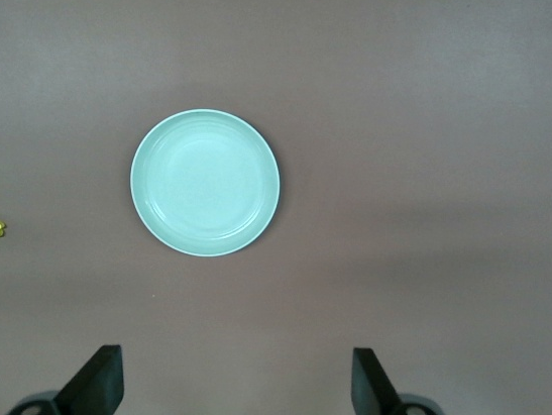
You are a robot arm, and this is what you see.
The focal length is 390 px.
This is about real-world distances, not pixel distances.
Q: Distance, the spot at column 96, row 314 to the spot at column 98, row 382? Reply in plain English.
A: Close to 51.6cm.
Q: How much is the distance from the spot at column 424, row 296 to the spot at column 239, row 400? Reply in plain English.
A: Estimated: 33.7cm.
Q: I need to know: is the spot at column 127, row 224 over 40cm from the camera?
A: yes
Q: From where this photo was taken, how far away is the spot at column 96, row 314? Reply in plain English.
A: It's roughly 58.3cm from the lens.
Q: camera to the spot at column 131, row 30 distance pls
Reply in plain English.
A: I'd estimate 50.0cm.
